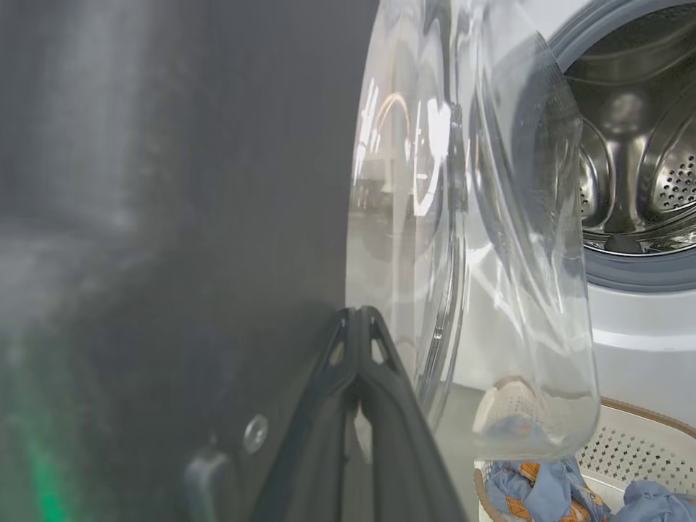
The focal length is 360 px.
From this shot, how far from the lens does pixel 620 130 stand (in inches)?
23.06

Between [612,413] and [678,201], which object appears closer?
[612,413]

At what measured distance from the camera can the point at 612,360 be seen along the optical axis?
44.6cm

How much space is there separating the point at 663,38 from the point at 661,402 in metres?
0.508

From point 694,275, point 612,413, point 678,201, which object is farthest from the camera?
point 678,201

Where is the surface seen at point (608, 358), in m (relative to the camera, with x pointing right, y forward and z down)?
(0.343, 0.448, 0.129)

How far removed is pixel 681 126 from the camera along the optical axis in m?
0.534

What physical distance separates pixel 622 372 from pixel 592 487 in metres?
0.180

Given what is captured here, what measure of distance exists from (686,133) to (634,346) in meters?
0.392

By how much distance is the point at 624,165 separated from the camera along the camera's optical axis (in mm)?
606

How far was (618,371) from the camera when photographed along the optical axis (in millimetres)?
451

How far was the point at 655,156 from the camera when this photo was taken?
1.890ft

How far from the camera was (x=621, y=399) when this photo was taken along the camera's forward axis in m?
0.468

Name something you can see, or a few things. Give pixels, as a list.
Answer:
- glass dome (486,254)

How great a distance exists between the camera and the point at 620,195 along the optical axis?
24.86 inches

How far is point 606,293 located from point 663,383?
14.2cm

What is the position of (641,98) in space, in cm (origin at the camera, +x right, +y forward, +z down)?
(48.5, 54.2, -26.9)
